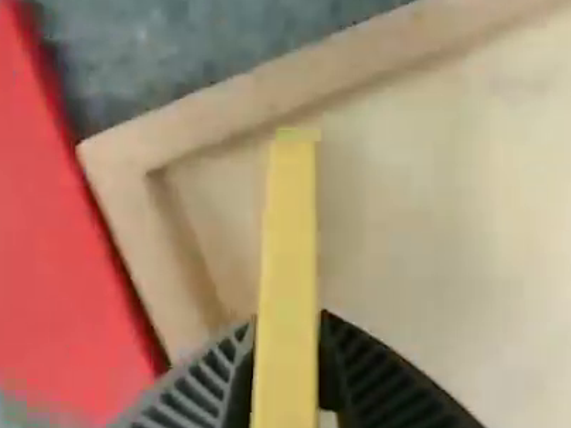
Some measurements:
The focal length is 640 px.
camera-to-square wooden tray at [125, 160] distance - 12.3 centimeters.
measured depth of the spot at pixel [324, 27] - 12.9 centimeters.
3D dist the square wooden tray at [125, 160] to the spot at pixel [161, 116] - 1.1 centimeters.
